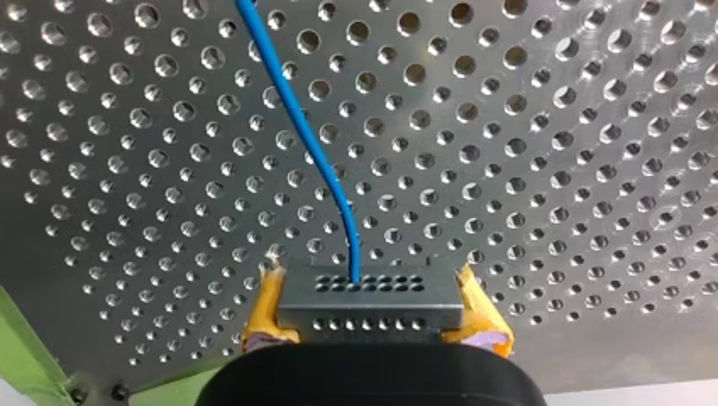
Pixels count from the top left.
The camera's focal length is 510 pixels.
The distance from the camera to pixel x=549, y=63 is two hundred seven millimetres.
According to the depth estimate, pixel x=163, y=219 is two hundred fifty-five millimetres from the camera.
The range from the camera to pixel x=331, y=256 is two hundred sixty-five millimetres.
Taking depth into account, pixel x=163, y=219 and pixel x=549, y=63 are one hundred ninety-two millimetres apart.
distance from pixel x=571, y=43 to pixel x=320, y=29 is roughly ninety-nine millimetres
